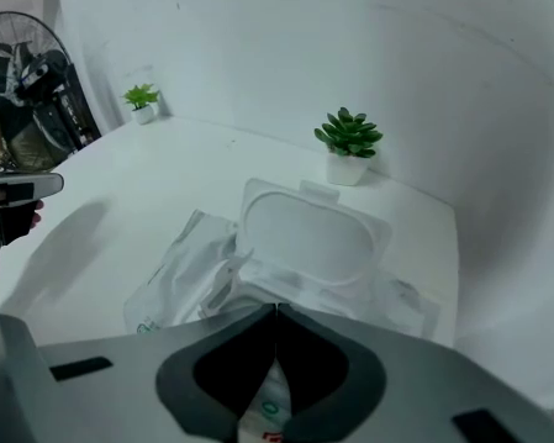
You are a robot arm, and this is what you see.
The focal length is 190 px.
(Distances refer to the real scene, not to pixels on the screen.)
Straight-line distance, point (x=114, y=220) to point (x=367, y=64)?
353 mm
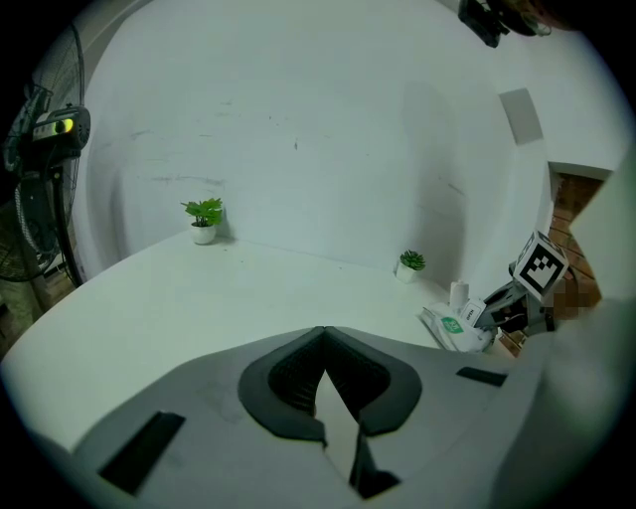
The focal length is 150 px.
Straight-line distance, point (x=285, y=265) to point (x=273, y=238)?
99 mm
